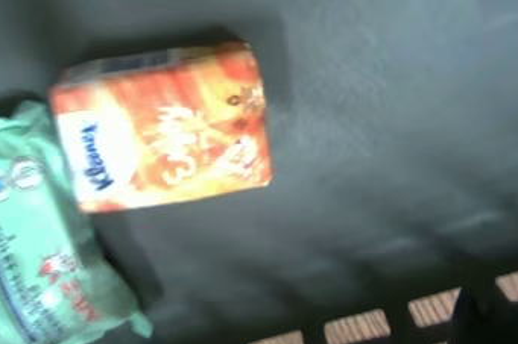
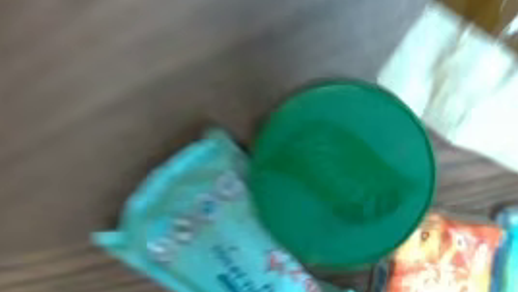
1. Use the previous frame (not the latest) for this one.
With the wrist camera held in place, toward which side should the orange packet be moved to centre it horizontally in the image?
right
